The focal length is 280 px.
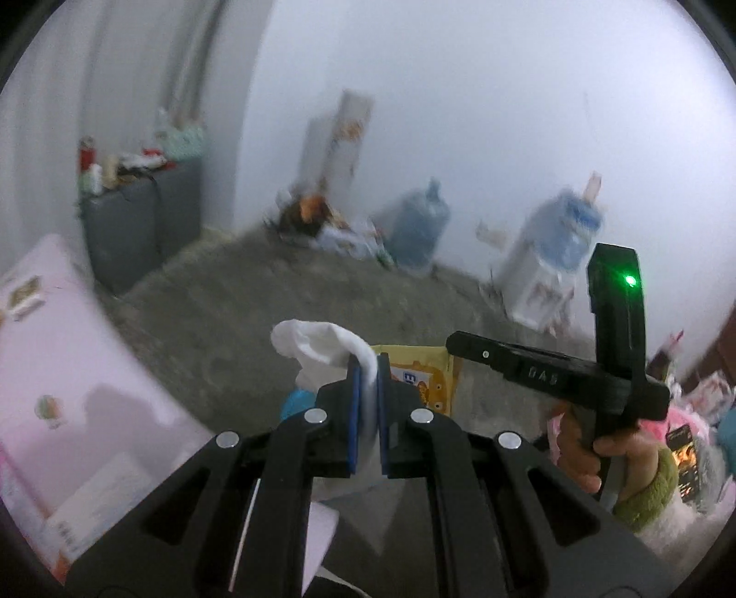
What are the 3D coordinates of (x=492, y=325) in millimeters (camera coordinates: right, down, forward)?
(617, 161, 1321)

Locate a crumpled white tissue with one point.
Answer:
(322, 349)

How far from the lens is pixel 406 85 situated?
1.131 metres

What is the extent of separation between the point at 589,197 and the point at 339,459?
1624 mm

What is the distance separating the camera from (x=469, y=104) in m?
1.112

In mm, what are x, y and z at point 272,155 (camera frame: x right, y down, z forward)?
(-504, -715, 1283)

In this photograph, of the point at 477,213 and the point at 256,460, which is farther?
the point at 477,213

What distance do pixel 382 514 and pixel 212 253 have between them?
1.215 meters

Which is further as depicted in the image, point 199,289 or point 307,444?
point 199,289

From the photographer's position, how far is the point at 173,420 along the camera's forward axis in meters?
0.194

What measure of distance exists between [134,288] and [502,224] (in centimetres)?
181.2

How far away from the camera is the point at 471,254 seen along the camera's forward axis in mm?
1570

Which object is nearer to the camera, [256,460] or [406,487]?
[256,460]

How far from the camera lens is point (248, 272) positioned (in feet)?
3.691

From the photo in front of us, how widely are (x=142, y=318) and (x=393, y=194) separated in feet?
4.377

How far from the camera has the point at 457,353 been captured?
0.231 meters

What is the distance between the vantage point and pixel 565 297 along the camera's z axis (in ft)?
4.206

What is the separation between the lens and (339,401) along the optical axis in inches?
3.56
